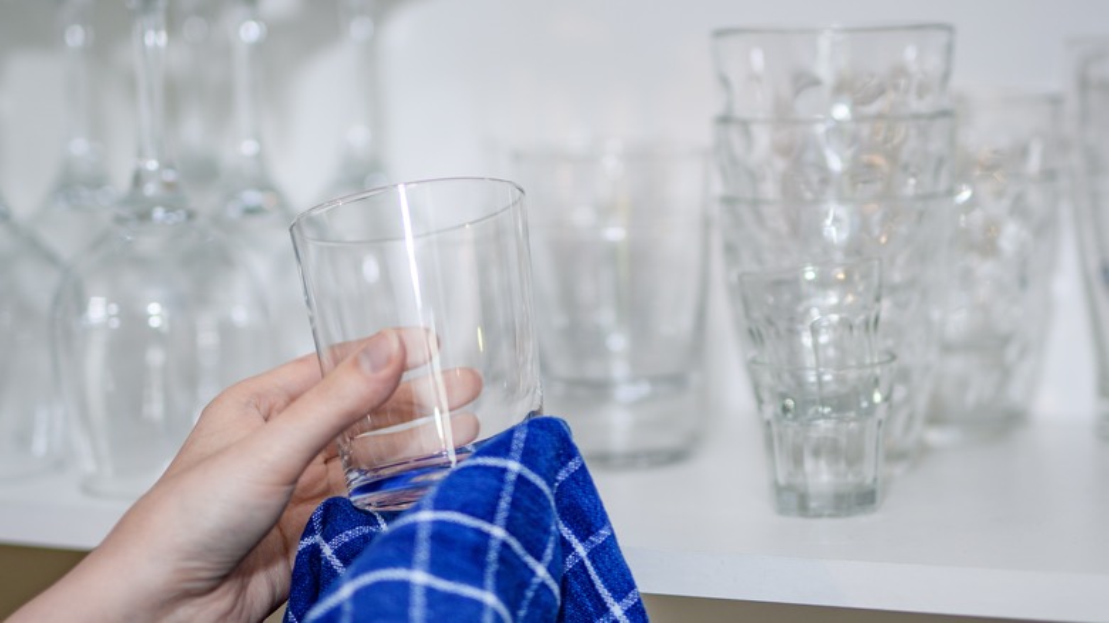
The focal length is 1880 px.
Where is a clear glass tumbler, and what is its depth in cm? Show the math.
Pixel: (998, 263)
Edges: (976, 437), (1021, 90)
Apparent size = sqrt((1021 - 976)^2 + (437 - 90)^2) = 350 px
True size: about 14.7 cm
Distance from the camera = focal length * true size / apparent size = 1880 * 14.7 / 350 = 79.0 cm
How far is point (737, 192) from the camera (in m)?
0.750
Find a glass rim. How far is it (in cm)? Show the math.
Pixel: (838, 27)
Edges: (710, 33), (954, 27)
Apparent size = sqrt((954 - 710)^2 + (33 - 27)^2) = 244 px
True size: about 9.5 cm
Distance from the camera = focal length * true size / apparent size = 1880 * 9.5 / 244 = 73.2 cm
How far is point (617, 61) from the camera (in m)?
0.863
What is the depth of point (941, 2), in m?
0.819
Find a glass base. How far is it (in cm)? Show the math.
Pixel: (403, 480)
Edges: (350, 499), (486, 440)
Apparent size = sqrt((486 - 350)^2 + (499 - 440)^2) = 148 px
True size: about 4.9 cm
Distance from the camera = focal length * true size / apparent size = 1880 * 4.9 / 148 = 62.2 cm
